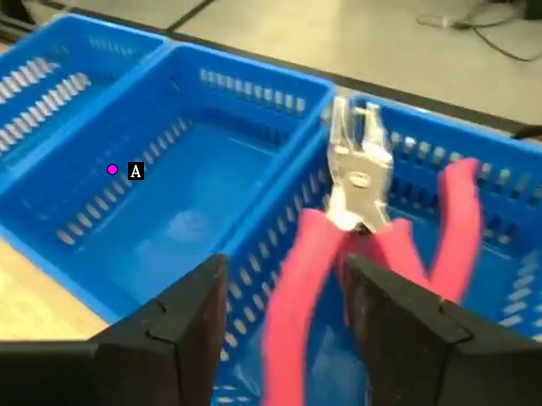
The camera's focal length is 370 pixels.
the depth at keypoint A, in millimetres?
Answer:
217 mm
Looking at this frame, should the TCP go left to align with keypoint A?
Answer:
yes
